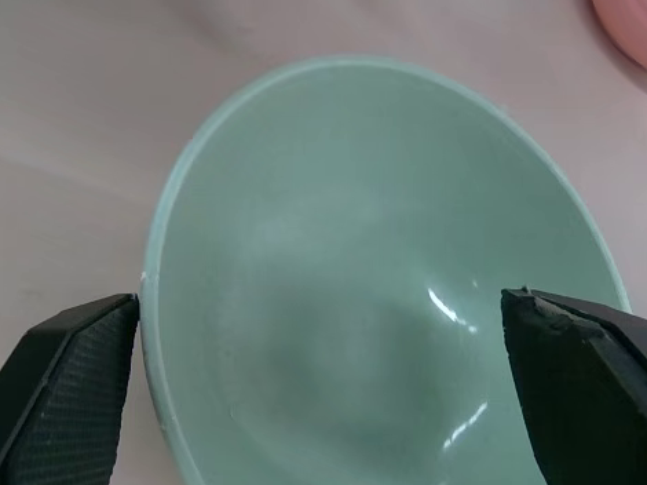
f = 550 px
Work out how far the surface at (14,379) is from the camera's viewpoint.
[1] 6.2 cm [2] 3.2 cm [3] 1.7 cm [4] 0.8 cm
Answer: [1]
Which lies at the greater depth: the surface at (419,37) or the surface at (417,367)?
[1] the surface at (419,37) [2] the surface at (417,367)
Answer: [1]
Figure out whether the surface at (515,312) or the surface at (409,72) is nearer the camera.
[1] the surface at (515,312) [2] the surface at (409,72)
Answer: [1]
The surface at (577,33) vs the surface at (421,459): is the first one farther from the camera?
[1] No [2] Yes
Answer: [2]
